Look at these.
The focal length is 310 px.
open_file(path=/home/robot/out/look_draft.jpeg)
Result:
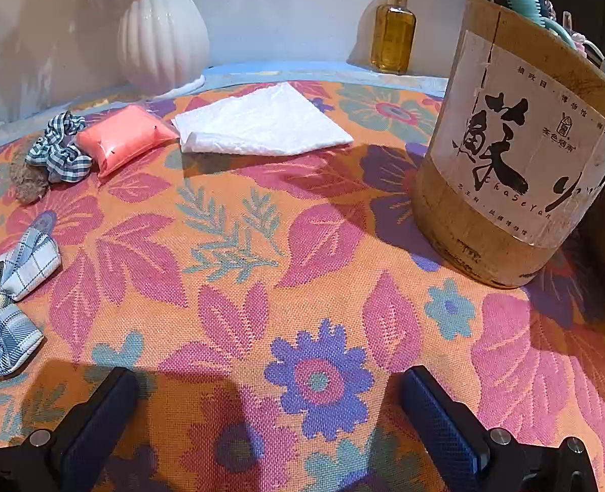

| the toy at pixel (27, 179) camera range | 15.2 cm |
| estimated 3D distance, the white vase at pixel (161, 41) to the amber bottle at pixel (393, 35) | 27.8 cm |
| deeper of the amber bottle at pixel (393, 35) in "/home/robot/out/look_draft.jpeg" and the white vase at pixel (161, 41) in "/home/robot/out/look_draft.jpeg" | the amber bottle |
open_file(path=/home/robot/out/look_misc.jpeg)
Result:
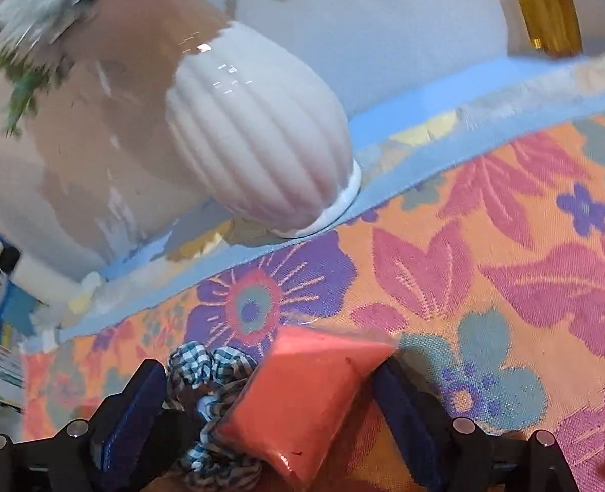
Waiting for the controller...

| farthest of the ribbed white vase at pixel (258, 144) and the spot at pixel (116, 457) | the ribbed white vase at pixel (258, 144) |
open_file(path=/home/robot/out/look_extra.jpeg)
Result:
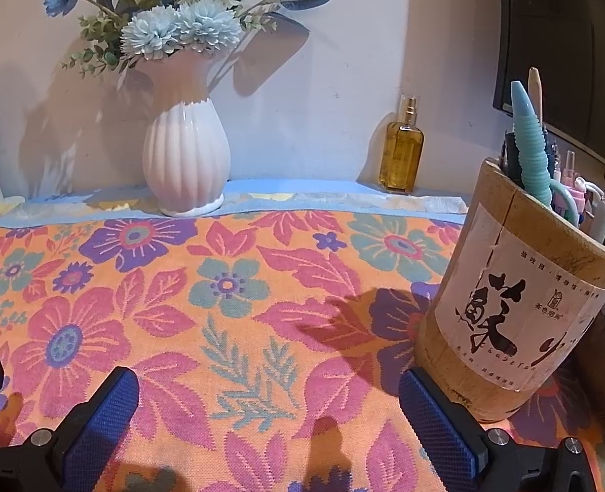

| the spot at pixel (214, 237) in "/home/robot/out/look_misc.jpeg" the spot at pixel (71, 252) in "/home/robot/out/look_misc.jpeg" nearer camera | the spot at pixel (214, 237) in "/home/robot/out/look_misc.jpeg" |
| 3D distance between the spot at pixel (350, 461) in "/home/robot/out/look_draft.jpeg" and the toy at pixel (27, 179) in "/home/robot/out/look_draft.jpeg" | 25.3 cm |
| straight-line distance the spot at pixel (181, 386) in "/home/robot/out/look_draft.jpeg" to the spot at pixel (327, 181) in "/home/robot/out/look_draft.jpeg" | 13.4 cm |
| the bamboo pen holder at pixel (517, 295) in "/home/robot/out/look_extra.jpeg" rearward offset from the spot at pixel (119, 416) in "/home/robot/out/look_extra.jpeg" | 3.2 cm |
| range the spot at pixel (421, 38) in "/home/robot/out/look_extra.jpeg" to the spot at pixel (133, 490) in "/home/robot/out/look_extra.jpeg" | 52.2 cm |
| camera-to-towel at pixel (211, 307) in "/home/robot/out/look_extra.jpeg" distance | 20.2 cm |
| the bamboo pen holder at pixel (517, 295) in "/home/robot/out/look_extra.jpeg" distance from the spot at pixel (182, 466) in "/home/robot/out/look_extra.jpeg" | 16.7 cm |
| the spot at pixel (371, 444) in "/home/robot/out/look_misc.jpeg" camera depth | 10.8 cm |
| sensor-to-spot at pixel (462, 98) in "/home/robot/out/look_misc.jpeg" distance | 22.6 cm |
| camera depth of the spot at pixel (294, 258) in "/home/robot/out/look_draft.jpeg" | 14.2 cm |
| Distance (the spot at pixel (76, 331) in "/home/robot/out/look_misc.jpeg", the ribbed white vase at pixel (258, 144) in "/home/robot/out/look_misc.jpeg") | 33.3 cm |
